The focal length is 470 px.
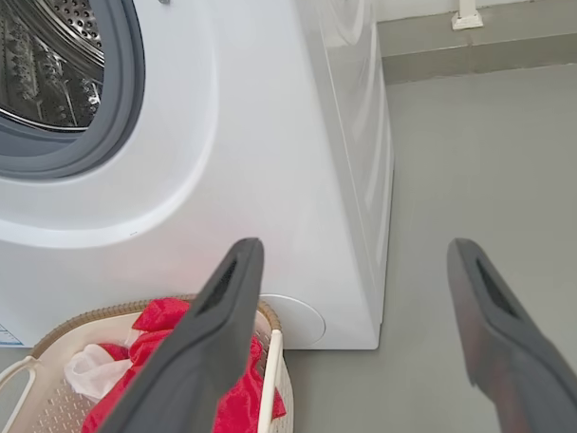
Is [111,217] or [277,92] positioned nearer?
[277,92]

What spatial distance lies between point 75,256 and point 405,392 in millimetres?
393

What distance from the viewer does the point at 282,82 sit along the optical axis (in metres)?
0.341

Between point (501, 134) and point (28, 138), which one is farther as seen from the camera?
point (501, 134)

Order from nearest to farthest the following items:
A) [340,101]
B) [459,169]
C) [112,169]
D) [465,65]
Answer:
[340,101]
[112,169]
[459,169]
[465,65]

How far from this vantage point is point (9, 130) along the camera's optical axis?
0.525 metres

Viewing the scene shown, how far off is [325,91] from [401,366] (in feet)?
1.133

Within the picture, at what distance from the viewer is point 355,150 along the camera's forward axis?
466 mm

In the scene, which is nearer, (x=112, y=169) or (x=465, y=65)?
(x=112, y=169)

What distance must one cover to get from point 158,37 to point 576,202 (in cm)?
60.5

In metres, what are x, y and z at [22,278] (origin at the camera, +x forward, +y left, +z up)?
(0.592, 0.313, -0.072)

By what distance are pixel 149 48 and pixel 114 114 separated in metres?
0.076

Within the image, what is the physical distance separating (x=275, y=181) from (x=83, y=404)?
0.374 metres

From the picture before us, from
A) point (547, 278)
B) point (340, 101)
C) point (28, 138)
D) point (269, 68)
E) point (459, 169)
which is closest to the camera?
point (269, 68)

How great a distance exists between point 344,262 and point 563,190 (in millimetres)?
423

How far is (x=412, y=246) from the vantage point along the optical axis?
0.678 meters

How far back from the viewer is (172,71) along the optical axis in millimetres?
379

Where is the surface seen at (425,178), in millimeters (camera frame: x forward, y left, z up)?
(777, -235, 63)

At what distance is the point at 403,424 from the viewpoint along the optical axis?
19.71 inches

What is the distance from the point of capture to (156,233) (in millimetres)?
487

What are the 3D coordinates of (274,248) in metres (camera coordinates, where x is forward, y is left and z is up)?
(0.467, 0.012, -0.031)

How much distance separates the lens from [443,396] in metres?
0.508

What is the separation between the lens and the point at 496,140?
0.794 m
